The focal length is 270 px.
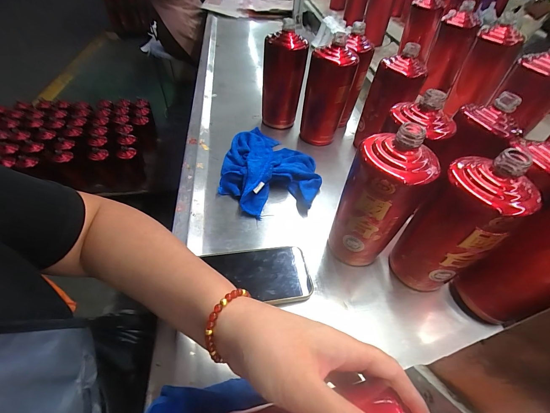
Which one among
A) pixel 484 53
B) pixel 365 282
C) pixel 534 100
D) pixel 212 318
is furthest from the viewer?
pixel 484 53

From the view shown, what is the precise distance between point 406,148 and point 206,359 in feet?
1.048

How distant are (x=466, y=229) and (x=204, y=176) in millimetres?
390

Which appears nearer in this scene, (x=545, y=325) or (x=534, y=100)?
(x=545, y=325)

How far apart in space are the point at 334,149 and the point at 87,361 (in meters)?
0.513

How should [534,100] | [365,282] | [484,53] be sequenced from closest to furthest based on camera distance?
1. [365,282]
2. [534,100]
3. [484,53]

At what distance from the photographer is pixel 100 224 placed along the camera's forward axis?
0.290 meters

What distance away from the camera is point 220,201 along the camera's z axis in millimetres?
445

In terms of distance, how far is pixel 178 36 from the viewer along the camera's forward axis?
1.219 metres

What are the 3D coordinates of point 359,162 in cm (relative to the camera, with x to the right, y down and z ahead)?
(9.5, -5.0, 30.2)

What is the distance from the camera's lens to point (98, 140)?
1.109 metres

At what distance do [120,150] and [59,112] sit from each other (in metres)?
0.368

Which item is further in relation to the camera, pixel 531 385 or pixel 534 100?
pixel 534 100

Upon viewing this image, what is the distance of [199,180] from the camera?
471 millimetres

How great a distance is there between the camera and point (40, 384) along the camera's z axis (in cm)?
18.8

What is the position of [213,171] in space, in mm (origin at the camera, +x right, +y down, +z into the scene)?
(-112, -63, 491)

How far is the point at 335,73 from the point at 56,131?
118.9 cm

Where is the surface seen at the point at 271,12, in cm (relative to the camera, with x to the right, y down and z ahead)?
(-1.2, -76.2, 105.4)

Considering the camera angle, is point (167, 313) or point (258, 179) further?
point (258, 179)

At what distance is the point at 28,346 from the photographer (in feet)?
0.614

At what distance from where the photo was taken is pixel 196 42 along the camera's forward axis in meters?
1.194

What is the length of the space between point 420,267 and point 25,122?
4.919 ft

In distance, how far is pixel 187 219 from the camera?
40.7cm
